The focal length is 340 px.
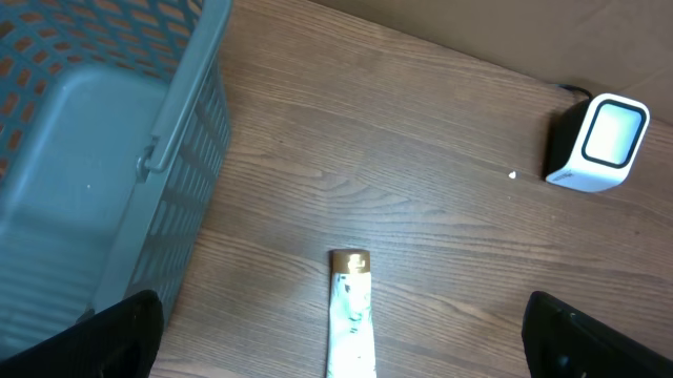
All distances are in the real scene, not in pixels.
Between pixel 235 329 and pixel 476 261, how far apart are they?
1.132 ft

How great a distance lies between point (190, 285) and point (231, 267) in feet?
0.181

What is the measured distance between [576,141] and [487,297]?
0.816 ft

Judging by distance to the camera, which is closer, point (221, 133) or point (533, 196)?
point (221, 133)

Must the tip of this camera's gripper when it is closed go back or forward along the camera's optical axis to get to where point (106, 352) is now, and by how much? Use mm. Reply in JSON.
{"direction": "back", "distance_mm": 21}

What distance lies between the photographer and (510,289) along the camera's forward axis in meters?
0.492

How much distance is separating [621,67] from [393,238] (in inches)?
15.98

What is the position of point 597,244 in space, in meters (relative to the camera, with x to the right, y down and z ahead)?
(0.399, 0.084, 0.520)

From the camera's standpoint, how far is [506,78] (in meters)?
0.545

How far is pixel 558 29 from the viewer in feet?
1.471

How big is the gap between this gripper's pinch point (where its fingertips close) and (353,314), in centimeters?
35.2

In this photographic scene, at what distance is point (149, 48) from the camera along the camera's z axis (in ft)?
1.276

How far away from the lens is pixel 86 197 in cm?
43.7

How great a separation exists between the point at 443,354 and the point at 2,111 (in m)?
0.615

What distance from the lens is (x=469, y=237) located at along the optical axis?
49.5 centimetres

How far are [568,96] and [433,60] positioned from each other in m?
0.234

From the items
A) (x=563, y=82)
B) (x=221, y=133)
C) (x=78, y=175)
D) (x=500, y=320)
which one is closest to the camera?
(x=221, y=133)

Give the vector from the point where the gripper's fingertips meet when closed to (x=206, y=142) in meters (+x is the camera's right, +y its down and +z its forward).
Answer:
(-0.129, -0.081, 0.241)

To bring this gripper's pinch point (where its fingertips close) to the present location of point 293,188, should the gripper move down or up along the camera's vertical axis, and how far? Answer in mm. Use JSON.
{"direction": "up", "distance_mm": 36}

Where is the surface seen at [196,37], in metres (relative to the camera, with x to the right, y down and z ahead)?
(-0.096, -0.103, 0.229)

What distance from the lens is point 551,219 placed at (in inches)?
20.34

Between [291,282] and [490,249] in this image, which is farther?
[490,249]

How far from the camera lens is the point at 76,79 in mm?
456

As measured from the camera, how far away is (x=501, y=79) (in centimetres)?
54.3

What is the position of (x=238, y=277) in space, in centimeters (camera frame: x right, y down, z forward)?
(-13.1, 11.5, 44.6)

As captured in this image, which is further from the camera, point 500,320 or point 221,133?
point 500,320

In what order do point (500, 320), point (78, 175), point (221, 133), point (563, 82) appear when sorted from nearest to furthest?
1. point (221, 133)
2. point (78, 175)
3. point (500, 320)
4. point (563, 82)
